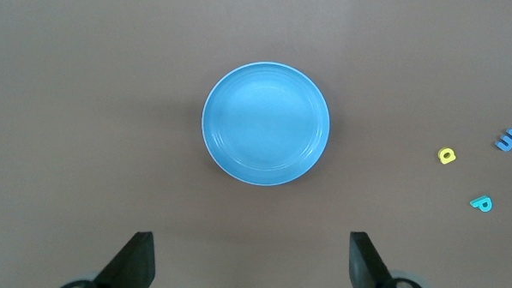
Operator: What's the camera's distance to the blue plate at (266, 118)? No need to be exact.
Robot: 532 mm
